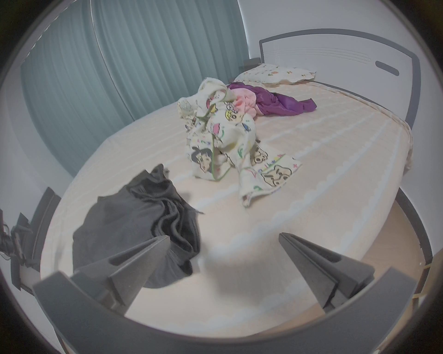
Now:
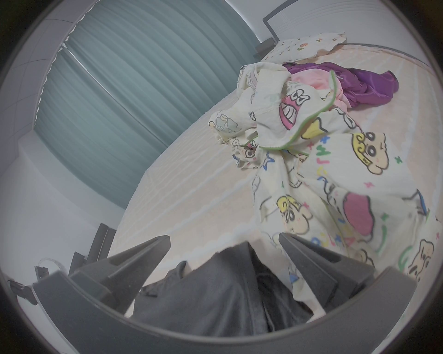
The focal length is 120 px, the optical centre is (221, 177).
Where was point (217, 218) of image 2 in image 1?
[166, 155]
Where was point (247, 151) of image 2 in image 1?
[193, 122]
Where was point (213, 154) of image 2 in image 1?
[174, 127]
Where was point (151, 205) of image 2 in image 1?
[114, 158]
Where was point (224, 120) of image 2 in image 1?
[185, 102]
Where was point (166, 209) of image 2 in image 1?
[128, 157]
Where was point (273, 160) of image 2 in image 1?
[200, 124]
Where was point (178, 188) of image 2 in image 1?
[141, 145]
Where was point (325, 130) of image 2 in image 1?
[217, 109]
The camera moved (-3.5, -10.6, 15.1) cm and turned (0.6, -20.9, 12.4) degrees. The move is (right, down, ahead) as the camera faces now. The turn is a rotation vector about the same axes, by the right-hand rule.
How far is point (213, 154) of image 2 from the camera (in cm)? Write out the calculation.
In image 1: (174, 127)
Lens distortion: too large to triangulate
Estimated depth: about 34.6 cm
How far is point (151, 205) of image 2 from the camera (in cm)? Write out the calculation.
In image 1: (114, 158)
Lens distortion: too large to triangulate
Estimated depth: about 43.2 cm
